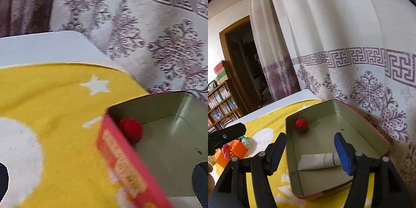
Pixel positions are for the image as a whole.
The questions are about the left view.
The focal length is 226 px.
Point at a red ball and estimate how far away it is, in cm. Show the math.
Pixel: (131, 128)
Endpoints: (124, 118), (140, 140)
Size in pixels = √((140 - 124)² + (140 - 118)²) = 27 px
Real size ≈ 3.7 cm
Distance = focal length × real size / size in pixels = 226 × 3.7 / 27 = 31.0 cm
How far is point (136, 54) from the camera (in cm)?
47.2
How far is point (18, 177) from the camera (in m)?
0.248
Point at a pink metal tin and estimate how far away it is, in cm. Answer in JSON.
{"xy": [141, 192], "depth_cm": 23.0}
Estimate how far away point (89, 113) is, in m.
0.364
